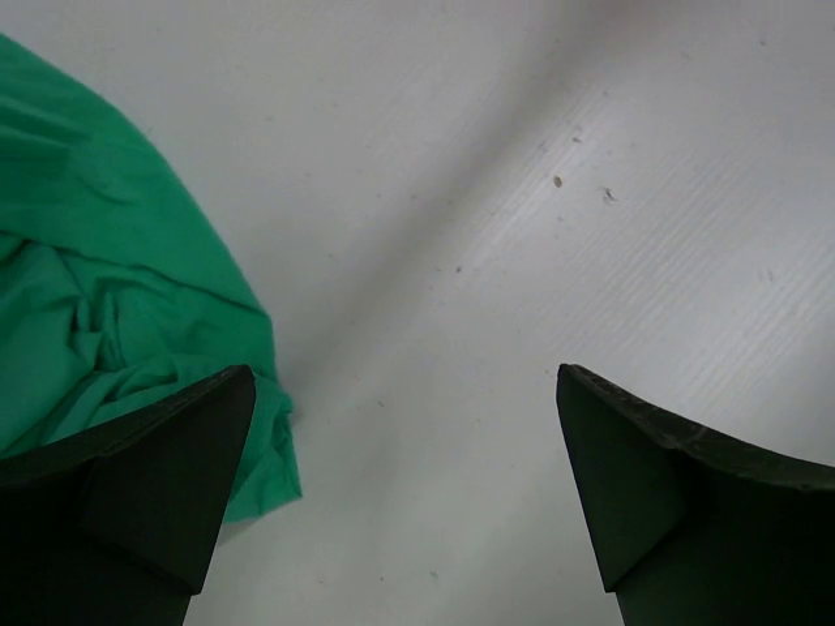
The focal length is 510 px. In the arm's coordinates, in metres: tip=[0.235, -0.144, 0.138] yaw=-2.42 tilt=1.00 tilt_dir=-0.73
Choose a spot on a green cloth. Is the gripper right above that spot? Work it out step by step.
Green cloth: at (128, 303)
Spot straight below the gripper: (454, 373)
Offset right in the picture ≈ -0.191 m
Offset up in the picture ≈ 0.042 m
Picture right, in the arm's axes = (cos(yaw), sin(yaw)) = (cos(-2.42), sin(-2.42)) = (-0.751, -0.661)
Picture up, in the arm's axes = (-sin(yaw), cos(yaw)) = (0.661, -0.751)
Move = offset right · picture right + offset up · picture up = -0.191 · (-0.751, -0.661) + 0.042 · (0.661, -0.751) = (0.171, 0.095) m
Target = tip + move = (0.235, -0.144) + (0.171, 0.095) = (0.406, -0.049) m
Distance to move = √(0.171² + 0.095²) = 0.196 m
Lined up (within 0.02 m)? 0.196 ≥ 0.02, so no
